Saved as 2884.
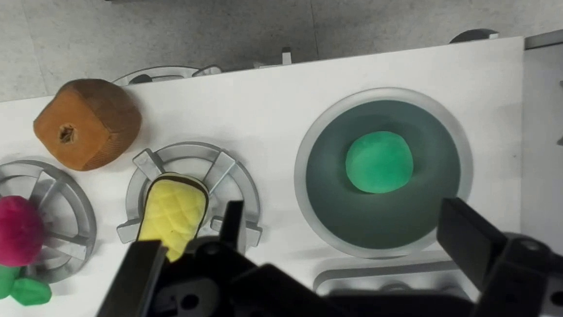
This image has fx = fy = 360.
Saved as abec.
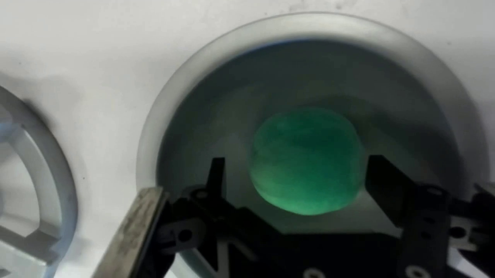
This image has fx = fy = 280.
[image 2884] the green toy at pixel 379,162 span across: 7 centimeters
